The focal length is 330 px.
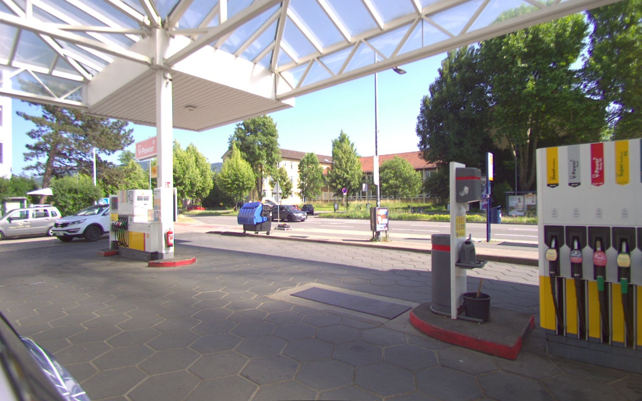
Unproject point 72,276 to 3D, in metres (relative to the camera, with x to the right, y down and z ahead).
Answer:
(-5.30, 1.64, 7.26)

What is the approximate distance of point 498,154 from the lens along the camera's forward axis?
43.7 meters

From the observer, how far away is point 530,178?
38.0m

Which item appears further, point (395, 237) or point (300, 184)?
point (300, 184)

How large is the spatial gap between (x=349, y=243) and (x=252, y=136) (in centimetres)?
6210

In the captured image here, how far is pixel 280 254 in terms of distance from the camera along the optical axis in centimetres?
996

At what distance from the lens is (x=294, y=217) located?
2921 cm

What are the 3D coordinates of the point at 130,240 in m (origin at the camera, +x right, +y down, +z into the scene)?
(-5.37, 1.15, 9.64)

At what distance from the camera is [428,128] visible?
40184 mm

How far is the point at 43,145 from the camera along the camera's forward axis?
80.7ft

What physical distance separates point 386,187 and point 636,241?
181ft

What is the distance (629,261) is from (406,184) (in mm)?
57024

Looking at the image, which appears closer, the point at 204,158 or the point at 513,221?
the point at 513,221

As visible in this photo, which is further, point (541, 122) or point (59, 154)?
point (541, 122)

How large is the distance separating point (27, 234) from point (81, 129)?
59.0 feet

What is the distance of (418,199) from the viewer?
7226 centimetres

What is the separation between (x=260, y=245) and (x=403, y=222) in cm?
1770

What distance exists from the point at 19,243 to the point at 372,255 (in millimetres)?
16821

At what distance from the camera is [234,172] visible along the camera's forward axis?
139ft

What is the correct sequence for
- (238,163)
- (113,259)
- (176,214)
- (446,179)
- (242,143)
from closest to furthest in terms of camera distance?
(176,214) → (113,259) → (238,163) → (446,179) → (242,143)

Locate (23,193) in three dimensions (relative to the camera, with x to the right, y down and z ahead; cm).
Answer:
(-1824, -32, 2077)

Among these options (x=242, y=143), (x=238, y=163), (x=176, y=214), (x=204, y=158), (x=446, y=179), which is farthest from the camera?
(x=242, y=143)

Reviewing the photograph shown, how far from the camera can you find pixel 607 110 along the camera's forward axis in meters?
33.4
